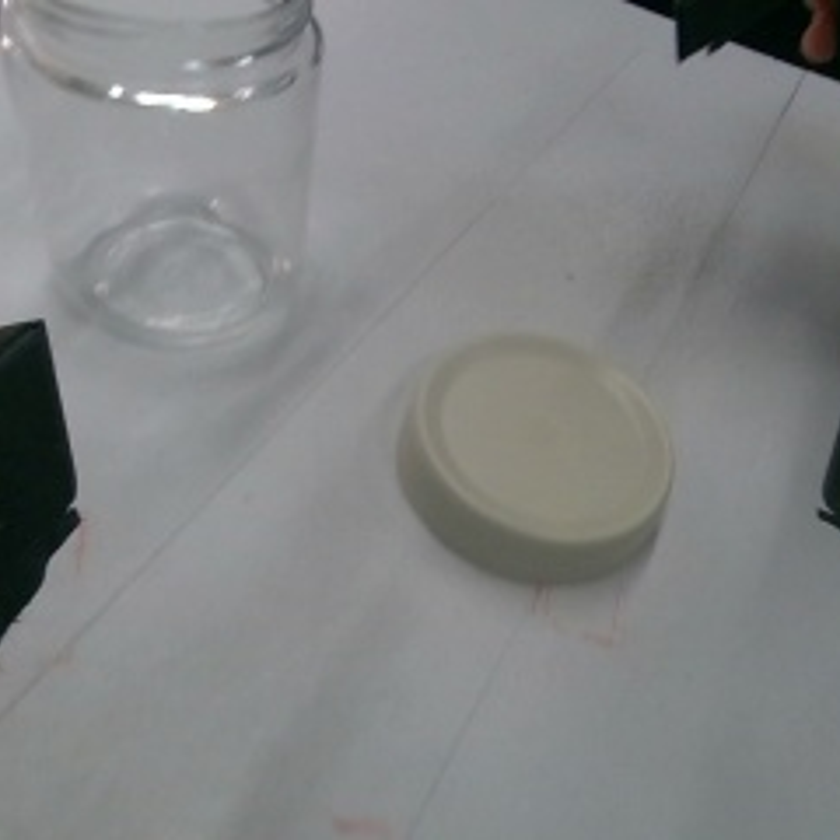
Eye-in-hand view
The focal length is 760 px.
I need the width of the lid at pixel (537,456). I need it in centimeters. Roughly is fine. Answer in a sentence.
A grasp on the lid at pixel (537,456) requires a jaw opening of about 8 cm.

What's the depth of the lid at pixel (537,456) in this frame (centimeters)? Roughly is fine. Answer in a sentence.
The lid at pixel (537,456) appears at a camera distance of 22 cm.

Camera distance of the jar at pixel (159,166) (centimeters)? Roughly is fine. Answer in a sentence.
The camera is separated from the jar at pixel (159,166) by 20 cm.

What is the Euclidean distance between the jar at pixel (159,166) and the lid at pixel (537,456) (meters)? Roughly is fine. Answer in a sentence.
The distance of the jar at pixel (159,166) from the lid at pixel (537,456) is about 0.13 m.

